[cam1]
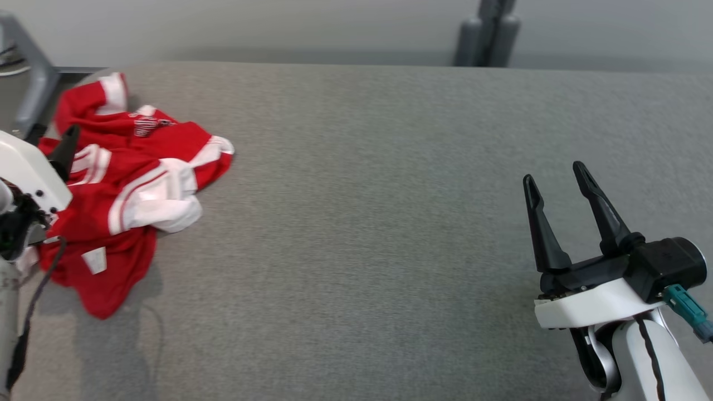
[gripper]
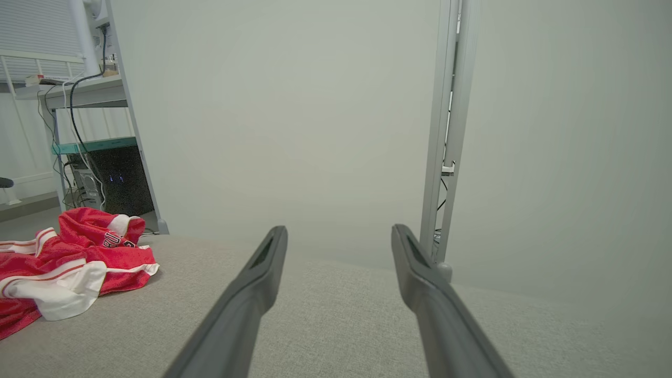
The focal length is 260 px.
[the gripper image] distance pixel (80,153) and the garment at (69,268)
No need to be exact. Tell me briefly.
Around 52 inches, point to point.
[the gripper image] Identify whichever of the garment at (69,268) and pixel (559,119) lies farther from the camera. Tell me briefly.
It's pixel (559,119).
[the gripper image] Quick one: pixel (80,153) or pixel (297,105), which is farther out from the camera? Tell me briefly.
It would be pixel (80,153).
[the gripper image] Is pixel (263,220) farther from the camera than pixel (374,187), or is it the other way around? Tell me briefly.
Pixel (263,220), I'd say.
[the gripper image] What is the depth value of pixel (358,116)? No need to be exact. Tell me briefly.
About 23 inches.
